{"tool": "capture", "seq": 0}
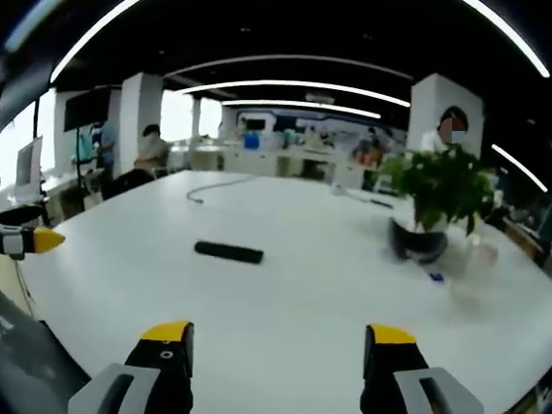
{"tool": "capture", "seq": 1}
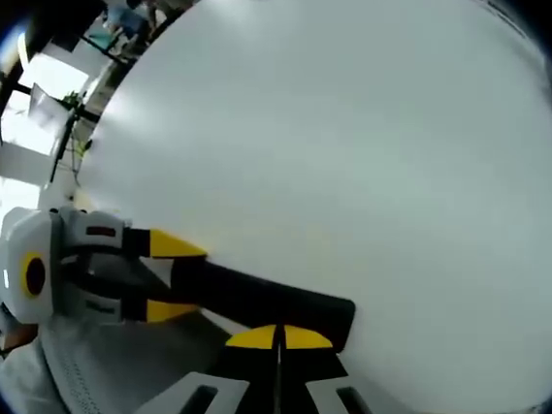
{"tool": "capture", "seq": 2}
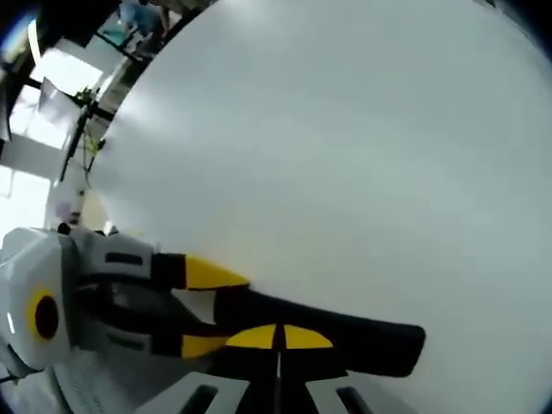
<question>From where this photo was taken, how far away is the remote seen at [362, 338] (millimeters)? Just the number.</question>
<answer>103</answer>
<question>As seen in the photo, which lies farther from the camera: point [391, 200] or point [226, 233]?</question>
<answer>point [226, 233]</answer>
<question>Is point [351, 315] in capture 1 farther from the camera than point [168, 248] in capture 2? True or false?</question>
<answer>false</answer>
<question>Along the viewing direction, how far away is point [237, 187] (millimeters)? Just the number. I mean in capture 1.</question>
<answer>171</answer>
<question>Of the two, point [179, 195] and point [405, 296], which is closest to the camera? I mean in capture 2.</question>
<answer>point [405, 296]</answer>
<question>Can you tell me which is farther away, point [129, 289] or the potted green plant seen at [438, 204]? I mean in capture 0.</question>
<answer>potted green plant seen at [438, 204]</answer>
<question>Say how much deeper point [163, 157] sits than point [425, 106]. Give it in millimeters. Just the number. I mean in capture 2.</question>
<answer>116</answer>
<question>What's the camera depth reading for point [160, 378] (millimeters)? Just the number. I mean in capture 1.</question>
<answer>104</answer>
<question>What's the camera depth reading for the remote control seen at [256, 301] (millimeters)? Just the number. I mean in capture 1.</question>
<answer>132</answer>
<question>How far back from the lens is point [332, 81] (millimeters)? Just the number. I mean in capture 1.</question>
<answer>164</answer>
